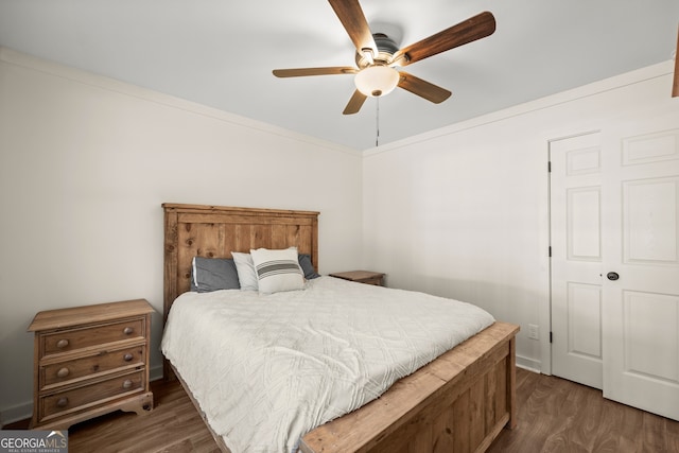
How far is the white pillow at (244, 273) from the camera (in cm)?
260.5
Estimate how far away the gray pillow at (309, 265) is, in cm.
315.4
